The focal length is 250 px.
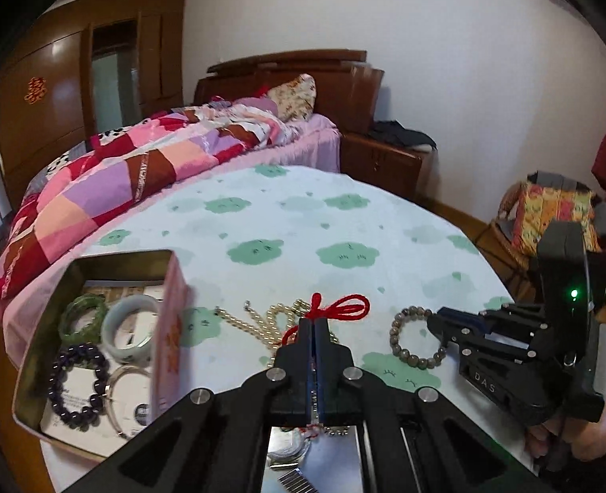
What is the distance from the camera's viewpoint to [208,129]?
1.047 meters

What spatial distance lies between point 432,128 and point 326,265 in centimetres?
161.9

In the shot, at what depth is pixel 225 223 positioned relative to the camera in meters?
0.328

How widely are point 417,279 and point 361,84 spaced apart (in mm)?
1541

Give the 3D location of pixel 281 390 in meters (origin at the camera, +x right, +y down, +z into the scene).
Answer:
(-0.008, 0.048, 0.071)

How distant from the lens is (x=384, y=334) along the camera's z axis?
0.199 meters

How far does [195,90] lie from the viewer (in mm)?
2224

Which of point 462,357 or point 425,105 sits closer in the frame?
point 462,357

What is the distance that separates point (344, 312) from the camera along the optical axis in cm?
13.1

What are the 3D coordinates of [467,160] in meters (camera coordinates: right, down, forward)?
(1.111, -0.609, 1.316)

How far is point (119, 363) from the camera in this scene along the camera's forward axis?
15.3 centimetres

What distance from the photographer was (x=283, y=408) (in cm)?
6.4

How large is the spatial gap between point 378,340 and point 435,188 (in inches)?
67.56

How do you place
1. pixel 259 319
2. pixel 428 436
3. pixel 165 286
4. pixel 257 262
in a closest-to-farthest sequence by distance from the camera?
pixel 428 436
pixel 165 286
pixel 259 319
pixel 257 262

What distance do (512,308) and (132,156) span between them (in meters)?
1.091

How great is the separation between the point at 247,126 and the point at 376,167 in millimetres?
789

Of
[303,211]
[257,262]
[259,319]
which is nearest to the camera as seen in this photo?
[259,319]

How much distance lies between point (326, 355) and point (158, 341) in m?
0.123

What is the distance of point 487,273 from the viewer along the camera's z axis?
24.9 centimetres

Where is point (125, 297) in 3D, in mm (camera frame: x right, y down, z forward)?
(-197, 52, 213)

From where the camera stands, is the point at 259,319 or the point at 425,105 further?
the point at 425,105

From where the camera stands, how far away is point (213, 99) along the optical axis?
6.330 feet

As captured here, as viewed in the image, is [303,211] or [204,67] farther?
[204,67]
